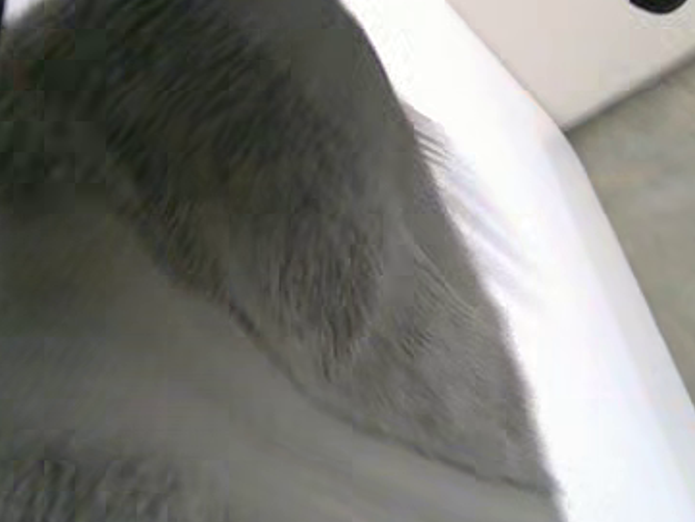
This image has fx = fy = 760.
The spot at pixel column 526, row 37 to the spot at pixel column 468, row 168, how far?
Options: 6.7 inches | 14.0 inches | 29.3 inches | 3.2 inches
14.0 inches
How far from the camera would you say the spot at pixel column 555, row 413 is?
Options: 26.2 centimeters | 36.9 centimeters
36.9 centimeters
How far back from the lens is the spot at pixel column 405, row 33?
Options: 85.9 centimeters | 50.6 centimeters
50.6 centimeters
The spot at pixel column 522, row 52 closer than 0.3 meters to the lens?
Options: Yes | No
No
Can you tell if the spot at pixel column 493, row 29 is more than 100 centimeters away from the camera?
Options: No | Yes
No
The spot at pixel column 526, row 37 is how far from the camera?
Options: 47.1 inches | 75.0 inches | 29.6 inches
29.6 inches
